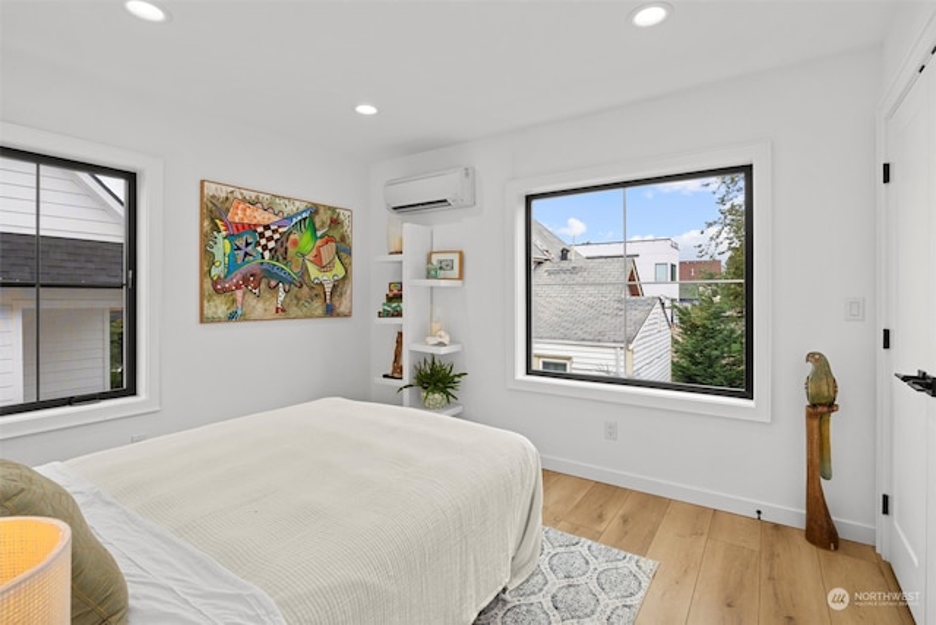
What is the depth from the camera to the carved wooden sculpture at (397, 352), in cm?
393.1
